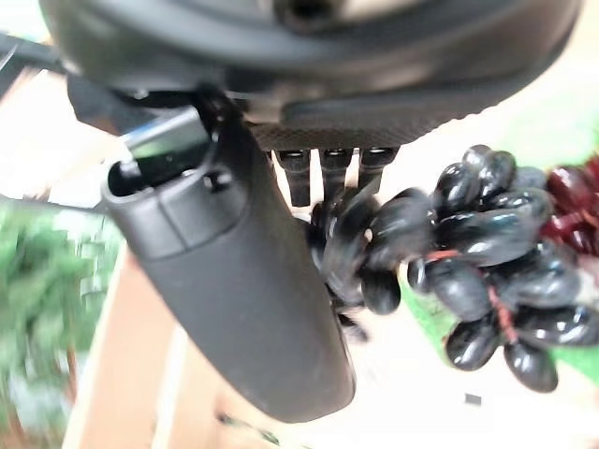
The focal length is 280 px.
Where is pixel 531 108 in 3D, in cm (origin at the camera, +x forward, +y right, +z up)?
(18.1, 15.1, 8.1)

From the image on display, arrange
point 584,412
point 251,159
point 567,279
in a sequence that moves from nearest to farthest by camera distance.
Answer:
point 251,159
point 567,279
point 584,412

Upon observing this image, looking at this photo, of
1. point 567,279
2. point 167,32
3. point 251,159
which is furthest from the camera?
point 567,279

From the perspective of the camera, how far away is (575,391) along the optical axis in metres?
0.15

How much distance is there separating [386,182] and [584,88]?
0.13m

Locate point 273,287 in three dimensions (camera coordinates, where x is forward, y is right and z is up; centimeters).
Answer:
(6.6, -0.6, -1.3)

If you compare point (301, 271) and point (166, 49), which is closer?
point (166, 49)

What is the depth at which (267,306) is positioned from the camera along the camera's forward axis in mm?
67

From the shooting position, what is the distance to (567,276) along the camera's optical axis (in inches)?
3.93

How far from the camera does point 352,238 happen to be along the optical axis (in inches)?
4.93

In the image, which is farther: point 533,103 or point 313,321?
point 533,103

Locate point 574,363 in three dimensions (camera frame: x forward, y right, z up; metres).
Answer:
(0.150, 0.150, -0.071)

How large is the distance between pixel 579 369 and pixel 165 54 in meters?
0.23

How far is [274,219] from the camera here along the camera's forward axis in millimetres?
64

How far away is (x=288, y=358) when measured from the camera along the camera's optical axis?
0.255ft

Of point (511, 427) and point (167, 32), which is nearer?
point (167, 32)

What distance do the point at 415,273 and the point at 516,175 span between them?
6.6cm

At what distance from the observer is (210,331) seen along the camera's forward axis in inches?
2.62

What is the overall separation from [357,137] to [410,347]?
176mm

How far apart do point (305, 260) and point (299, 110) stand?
0.04 metres

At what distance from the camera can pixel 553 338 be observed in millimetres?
103

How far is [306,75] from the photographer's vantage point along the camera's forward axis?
46 millimetres

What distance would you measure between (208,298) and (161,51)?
45 mm
